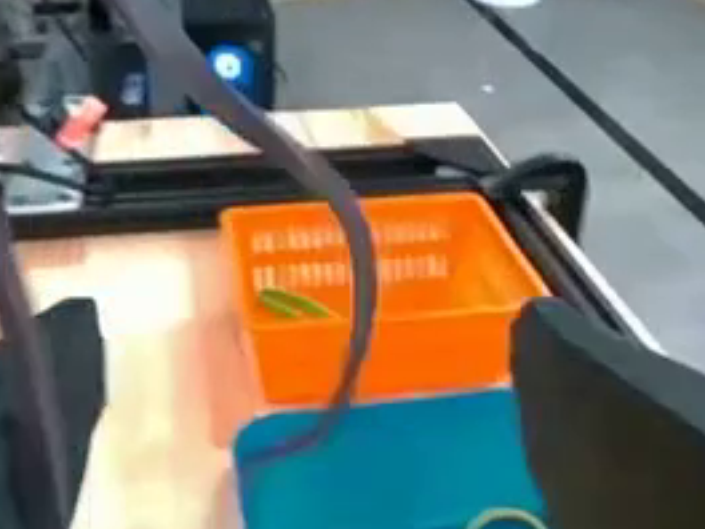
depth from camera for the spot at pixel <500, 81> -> About 312 centimetres.
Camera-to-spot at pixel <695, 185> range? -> About 251 centimetres.
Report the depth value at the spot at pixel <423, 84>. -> About 307 centimetres.
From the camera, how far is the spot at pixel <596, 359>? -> About 9 centimetres.
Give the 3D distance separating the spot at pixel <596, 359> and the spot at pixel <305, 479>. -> About 28 centimetres.
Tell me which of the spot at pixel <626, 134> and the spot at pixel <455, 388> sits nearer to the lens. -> The spot at pixel <455, 388>.
